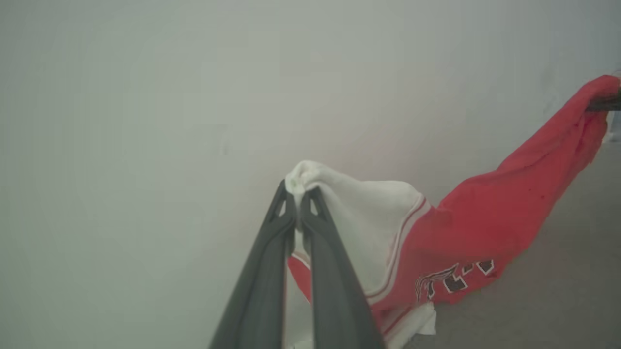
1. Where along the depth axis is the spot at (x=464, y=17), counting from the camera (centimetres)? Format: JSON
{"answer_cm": 36.6}
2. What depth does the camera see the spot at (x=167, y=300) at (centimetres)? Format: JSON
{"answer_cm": 37.1}
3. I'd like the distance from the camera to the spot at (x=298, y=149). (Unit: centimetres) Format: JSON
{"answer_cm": 34.0}
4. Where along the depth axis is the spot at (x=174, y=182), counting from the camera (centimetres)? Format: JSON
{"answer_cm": 31.3}
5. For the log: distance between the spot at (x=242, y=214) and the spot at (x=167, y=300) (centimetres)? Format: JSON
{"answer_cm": 19.8}
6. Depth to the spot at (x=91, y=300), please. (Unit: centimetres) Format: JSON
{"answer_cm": 33.8}
